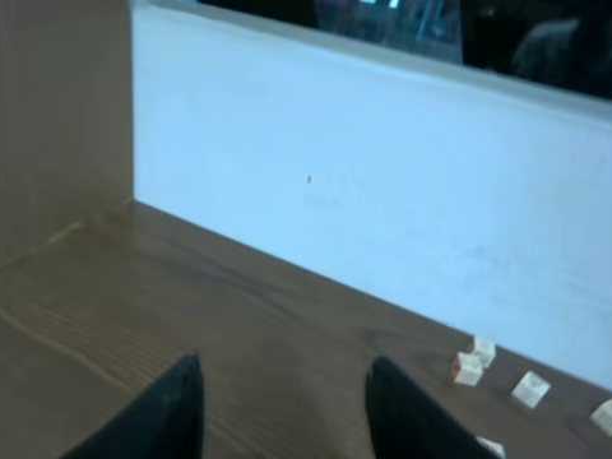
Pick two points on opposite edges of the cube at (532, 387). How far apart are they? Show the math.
Actual span ≈ 4.2 cm
Edge pixels: (521, 402), (539, 378)
Apparent span = √((539 − 521)² + (402 − 378)²) = 30 px
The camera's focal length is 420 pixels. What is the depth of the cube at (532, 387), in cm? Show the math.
Distance from the camera = focal length × actual span ÷ apparent span = 420 × 4.2 ÷ 30 = 58.8 cm
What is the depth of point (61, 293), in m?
0.584
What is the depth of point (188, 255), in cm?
70.7
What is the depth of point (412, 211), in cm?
61.1
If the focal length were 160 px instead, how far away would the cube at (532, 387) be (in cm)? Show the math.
Distance from the camera = focal length × actual span ÷ apparent span = 160 × 4.2 ÷ 30 = 22.4 cm
